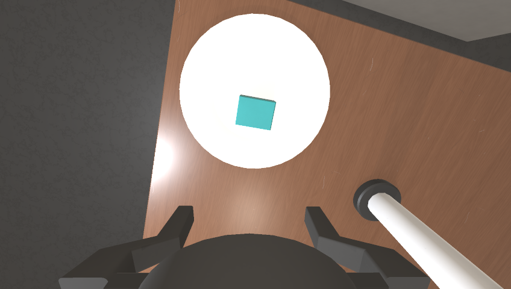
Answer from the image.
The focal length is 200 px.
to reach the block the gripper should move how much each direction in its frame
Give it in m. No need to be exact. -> 0.01 meters right, 0.02 meters up, 0.23 meters forward
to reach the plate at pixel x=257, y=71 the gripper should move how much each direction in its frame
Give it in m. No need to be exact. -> 0.01 meters right, 0.09 meters up, 0.27 meters forward
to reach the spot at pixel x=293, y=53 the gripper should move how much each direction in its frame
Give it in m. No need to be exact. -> 0.07 meters right, 0.11 meters up, 0.27 meters forward
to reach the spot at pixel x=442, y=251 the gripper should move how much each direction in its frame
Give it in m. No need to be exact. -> 0.24 meters right, 0.14 meters down, 0.10 meters forward
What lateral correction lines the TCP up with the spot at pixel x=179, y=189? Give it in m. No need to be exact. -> 0.15 meters left
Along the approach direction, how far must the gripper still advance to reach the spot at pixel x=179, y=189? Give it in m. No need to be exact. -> 0.27 meters
